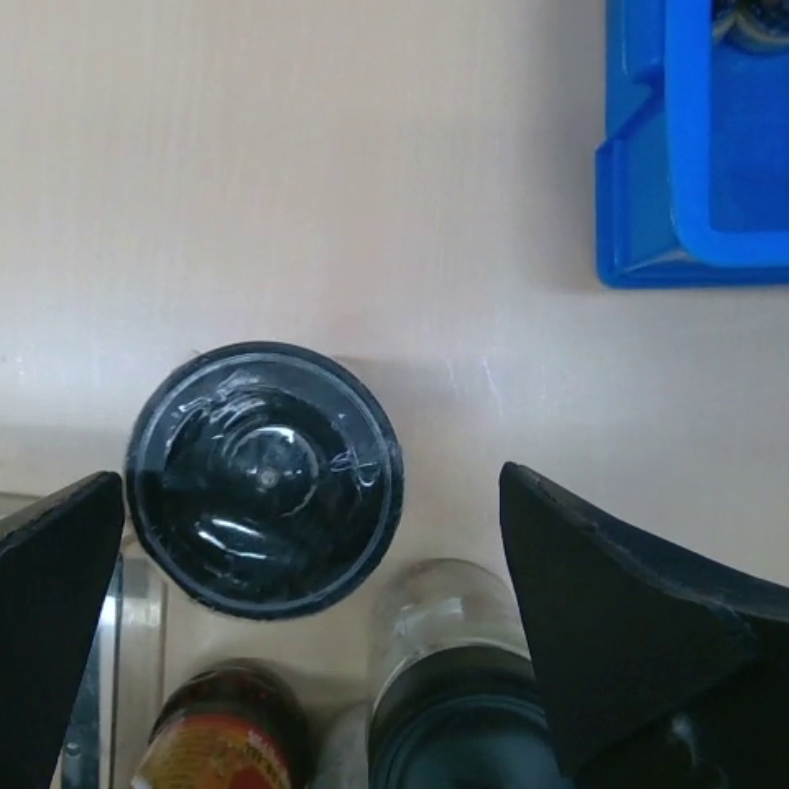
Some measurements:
Turning the image 90 degrees clockwise, in which half would the red-lidded jar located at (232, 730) land, bottom or top?
1) top 2) bottom

1)

Would tapping the red-lidded jar from the right move it closer to the middle of the image?
1) no 2) yes

1)

If the camera panned right, would the dark round lid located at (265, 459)'s distance from the centre of the view grow?
1) no 2) yes

2)

After turning this image 90 degrees to the right, is the dark round lid in the top or bottom half?
1) bottom 2) top

2)

Suppose we store range-from-camera for the dark round lid and the red-lidded jar. Which gets the minimum of the two ranges, the red-lidded jar or the dark round lid?
1) the dark round lid 2) the red-lidded jar

1)

Which of the red-lidded jar or the dark round lid could the wrist camera touch with a longer straight move?
1) the red-lidded jar 2) the dark round lid

1)

